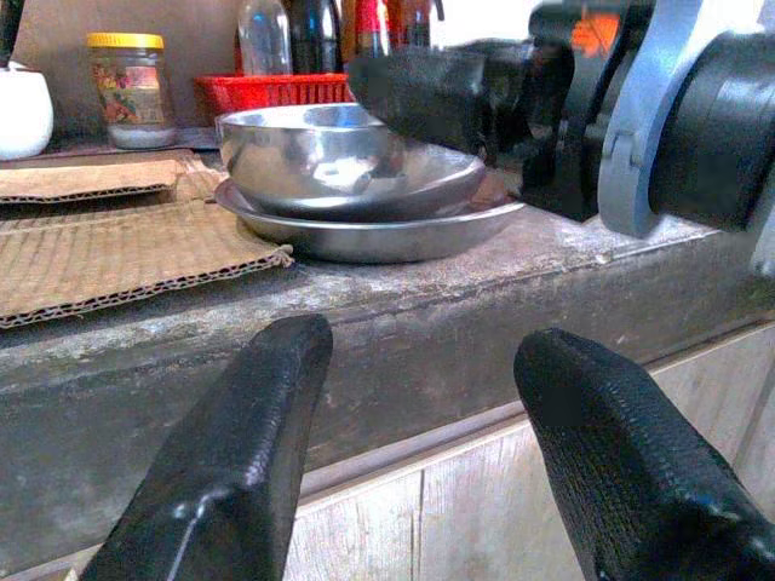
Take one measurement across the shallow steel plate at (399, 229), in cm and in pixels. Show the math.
Actual size ≈ 12.6 cm
Endpoints: (238, 218), (492, 236)
Size in the image = sqrt((492 - 238)^2 + (236 - 218)^2) = 255 px
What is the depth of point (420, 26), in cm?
53.3
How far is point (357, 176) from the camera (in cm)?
20.5
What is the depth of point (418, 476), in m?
0.245
